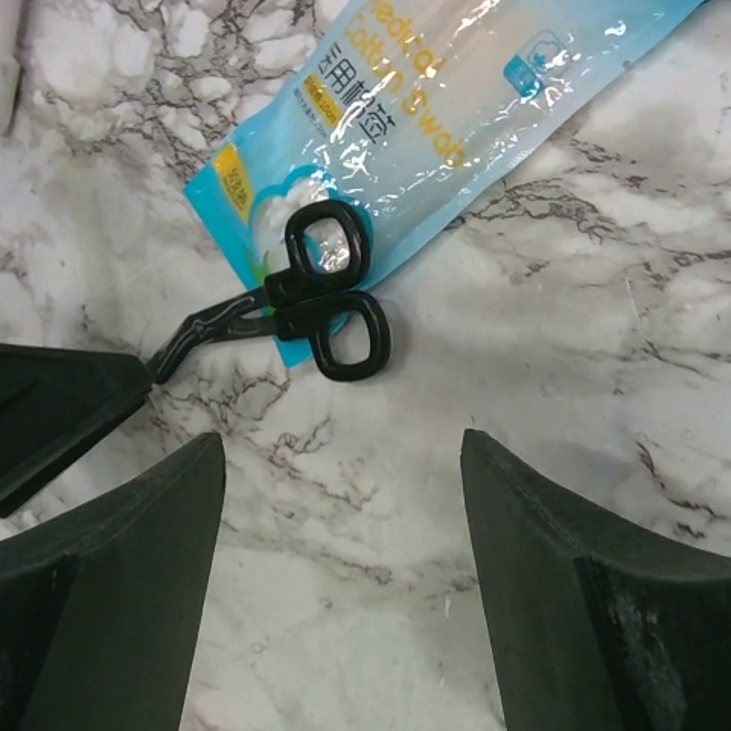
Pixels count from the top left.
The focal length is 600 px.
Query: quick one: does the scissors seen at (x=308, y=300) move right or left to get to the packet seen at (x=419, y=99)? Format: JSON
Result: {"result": "right"}
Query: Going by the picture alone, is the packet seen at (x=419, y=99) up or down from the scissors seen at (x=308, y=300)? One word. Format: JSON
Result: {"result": "up"}
